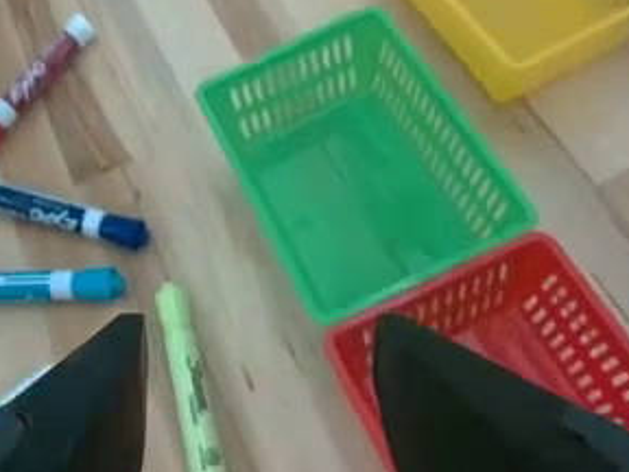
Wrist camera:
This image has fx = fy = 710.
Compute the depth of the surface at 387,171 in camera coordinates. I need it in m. about 0.418m
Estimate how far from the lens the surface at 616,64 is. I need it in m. about 0.440m
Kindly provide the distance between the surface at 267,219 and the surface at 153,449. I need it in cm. about 13.3cm
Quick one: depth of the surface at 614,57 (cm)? about 44.2cm
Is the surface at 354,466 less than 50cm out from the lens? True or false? true
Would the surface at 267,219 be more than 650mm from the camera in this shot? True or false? false
